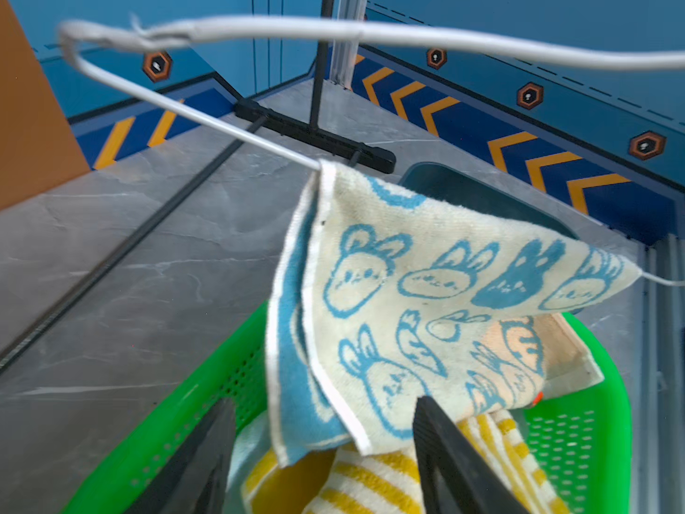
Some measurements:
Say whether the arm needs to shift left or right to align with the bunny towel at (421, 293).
right
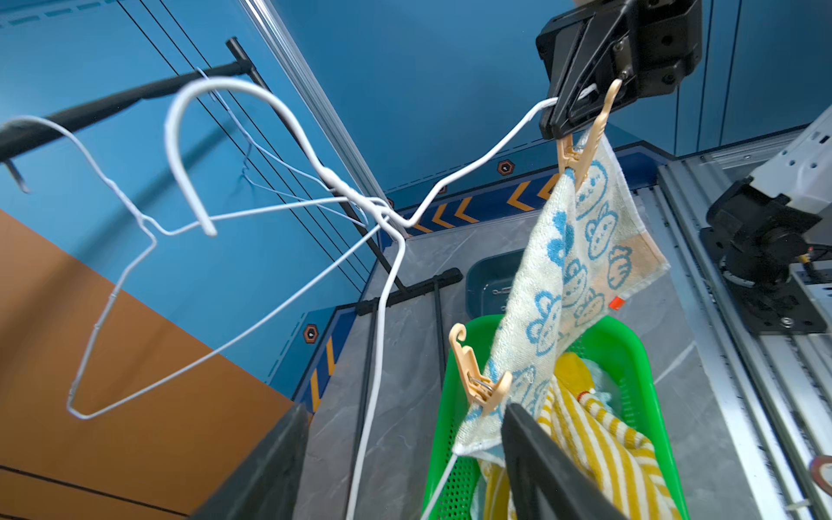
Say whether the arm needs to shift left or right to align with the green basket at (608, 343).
right
